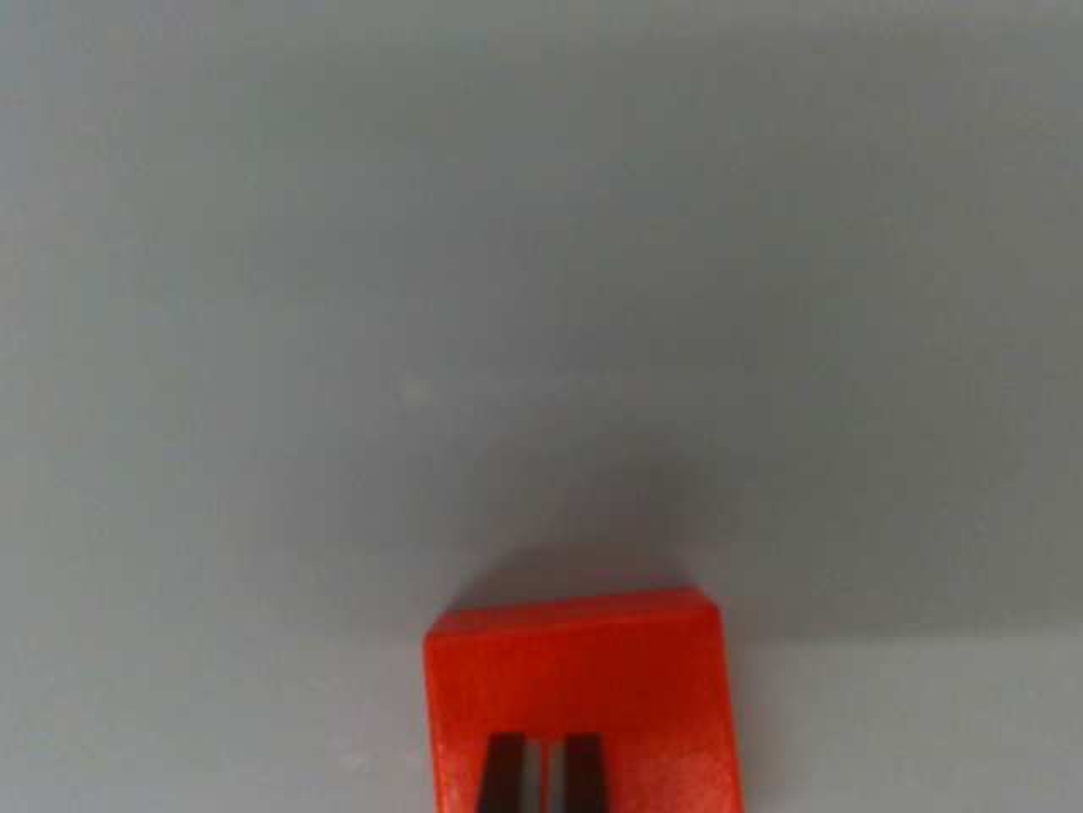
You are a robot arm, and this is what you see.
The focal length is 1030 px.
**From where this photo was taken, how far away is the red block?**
The red block lies at roughly 15.0 cm from the camera.

